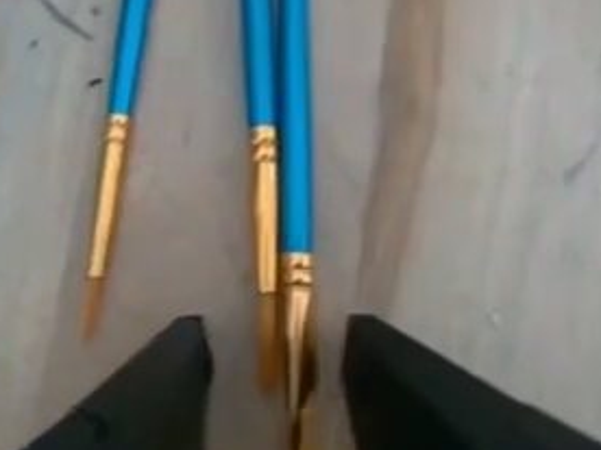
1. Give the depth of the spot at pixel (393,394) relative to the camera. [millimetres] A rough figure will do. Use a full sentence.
The camera is separated from the spot at pixel (393,394) by 87 millimetres.
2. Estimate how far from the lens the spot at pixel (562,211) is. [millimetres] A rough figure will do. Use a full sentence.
The spot at pixel (562,211) lies at roughly 115 millimetres from the camera.
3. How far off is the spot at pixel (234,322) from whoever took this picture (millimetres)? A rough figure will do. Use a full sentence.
Measured from the camera, the spot at pixel (234,322) is 106 millimetres away.
